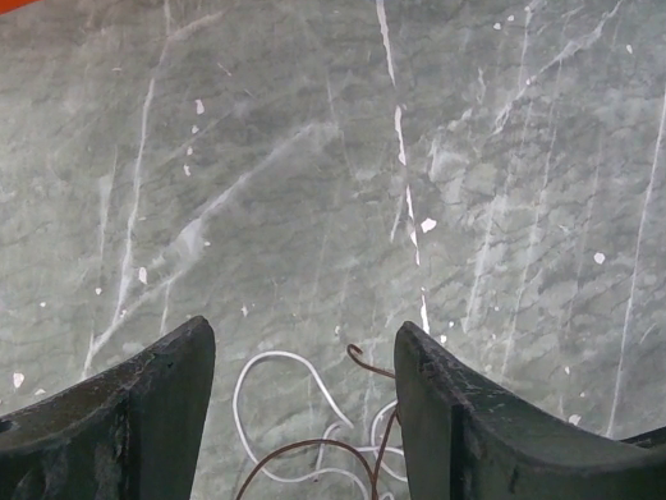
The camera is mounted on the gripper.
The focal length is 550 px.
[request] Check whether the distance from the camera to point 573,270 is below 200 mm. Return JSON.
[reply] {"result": false}
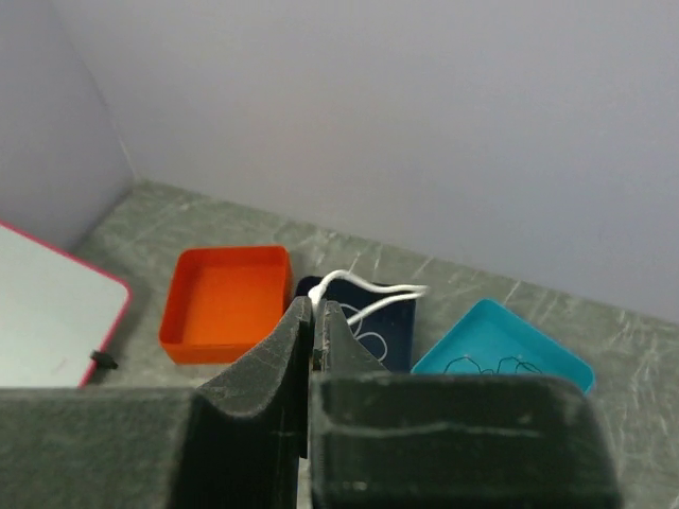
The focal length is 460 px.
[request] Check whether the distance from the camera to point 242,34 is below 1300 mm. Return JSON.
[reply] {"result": true}
